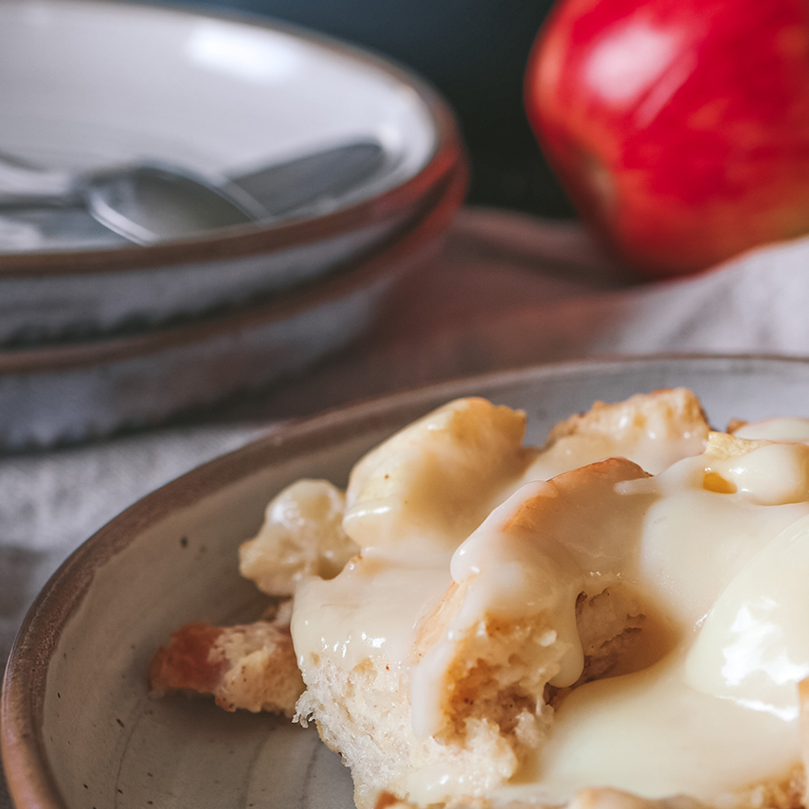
Find the depth of the toasted bread crust located at column 230, row 665. (in centimeters)
Answer:
38
Find the depth of the red apple located at column 702, row 80. (in centimeters)
Answer:
54
Find the depth of the point at column 185, row 556. (in centimeters)
Answer:
41
